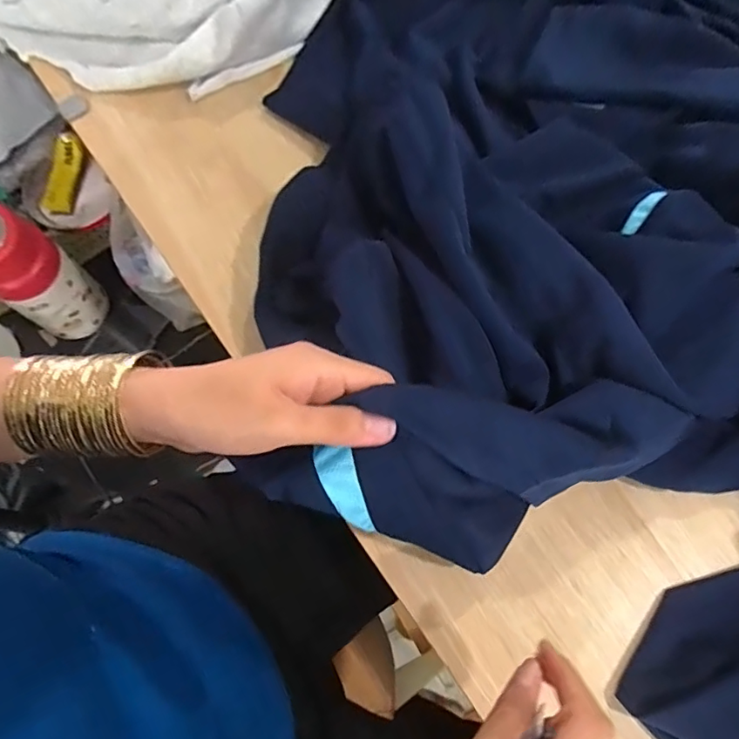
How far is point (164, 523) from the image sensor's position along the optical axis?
476 mm

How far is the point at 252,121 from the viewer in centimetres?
52.0

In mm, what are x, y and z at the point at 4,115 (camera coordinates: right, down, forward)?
(-466, -313, 843)

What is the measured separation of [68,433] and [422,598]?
9.57 inches

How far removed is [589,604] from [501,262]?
251 mm

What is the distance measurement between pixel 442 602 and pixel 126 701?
221 mm

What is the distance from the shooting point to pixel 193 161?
518 mm

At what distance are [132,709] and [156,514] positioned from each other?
0.914ft

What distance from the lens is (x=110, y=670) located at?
21.0 centimetres

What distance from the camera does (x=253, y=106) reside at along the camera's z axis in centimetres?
52.3

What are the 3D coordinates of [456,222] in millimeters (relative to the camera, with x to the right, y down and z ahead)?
(63, -95, 389)

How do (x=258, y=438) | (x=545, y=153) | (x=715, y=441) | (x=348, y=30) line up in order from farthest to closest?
1. (x=348, y=30)
2. (x=545, y=153)
3. (x=715, y=441)
4. (x=258, y=438)

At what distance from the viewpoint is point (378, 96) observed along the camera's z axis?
41.9 centimetres

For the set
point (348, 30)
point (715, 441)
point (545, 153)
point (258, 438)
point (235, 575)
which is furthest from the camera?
point (348, 30)

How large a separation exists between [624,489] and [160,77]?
511 mm

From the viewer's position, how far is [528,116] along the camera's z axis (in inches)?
17.97

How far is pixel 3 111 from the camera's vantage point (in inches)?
33.32

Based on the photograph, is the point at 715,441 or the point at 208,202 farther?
the point at 208,202

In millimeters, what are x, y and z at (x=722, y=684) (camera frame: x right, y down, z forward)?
(235, 210, 302)

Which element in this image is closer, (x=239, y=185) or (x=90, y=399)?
(x=90, y=399)

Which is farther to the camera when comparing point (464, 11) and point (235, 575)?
point (464, 11)

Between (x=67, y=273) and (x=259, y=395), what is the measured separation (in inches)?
25.08

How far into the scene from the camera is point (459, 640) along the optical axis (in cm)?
35.4
